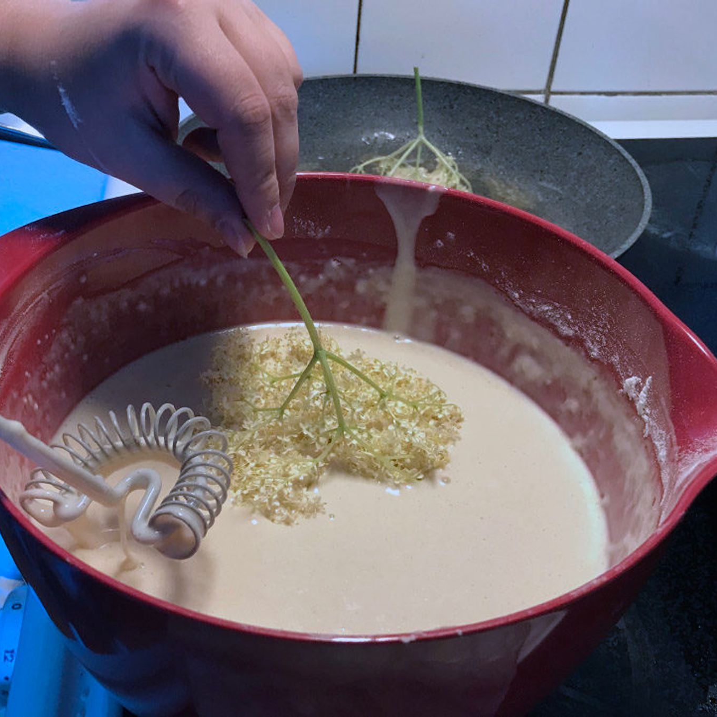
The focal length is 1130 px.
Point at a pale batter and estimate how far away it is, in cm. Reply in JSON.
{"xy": [370, 524], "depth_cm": 40.7}
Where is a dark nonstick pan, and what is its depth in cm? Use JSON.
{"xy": [481, 149], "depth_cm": 61.3}
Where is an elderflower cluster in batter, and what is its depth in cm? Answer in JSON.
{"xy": [312, 423], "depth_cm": 43.1}
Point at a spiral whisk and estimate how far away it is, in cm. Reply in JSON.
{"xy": [142, 439], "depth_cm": 41.0}
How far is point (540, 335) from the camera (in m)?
0.451
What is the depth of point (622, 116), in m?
0.696
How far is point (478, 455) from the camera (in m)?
0.439
